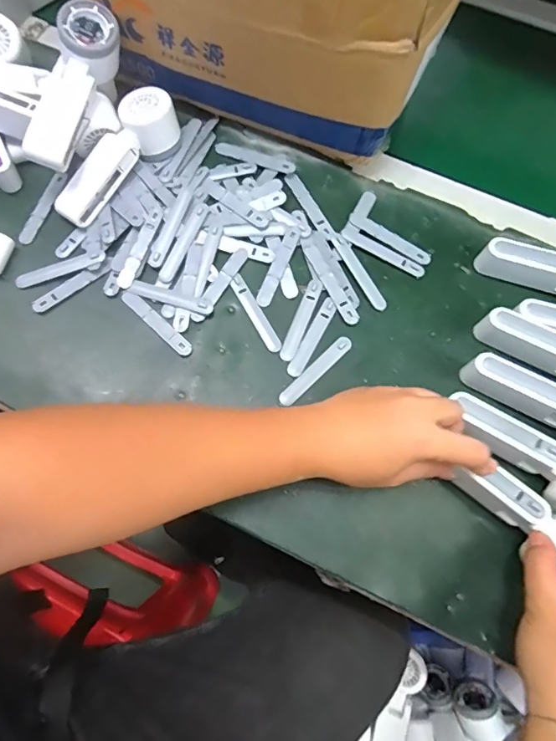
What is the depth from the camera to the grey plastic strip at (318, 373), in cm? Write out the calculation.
Edge pixels: (280, 404), (349, 339)
True size across the view ≈ 9.3 cm
Apparent size = sqrt((349 - 280)^2 + (404 - 339)^2) = 95 px
Focal length ≈ 470 px
Distance from the camera = focal length * true size / apparent size = 470 * 9.3 / 95 = 46.0 cm
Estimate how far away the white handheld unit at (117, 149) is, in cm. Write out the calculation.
Edge pixels: (167, 93), (78, 227)
True size across the view ≈ 17.5 cm
Apparent size = sqrt((167 - 78)^2 + (227 - 93)^2) = 161 px
Distance from the camera = focal length * true size / apparent size = 470 * 17.5 / 161 = 51.1 cm
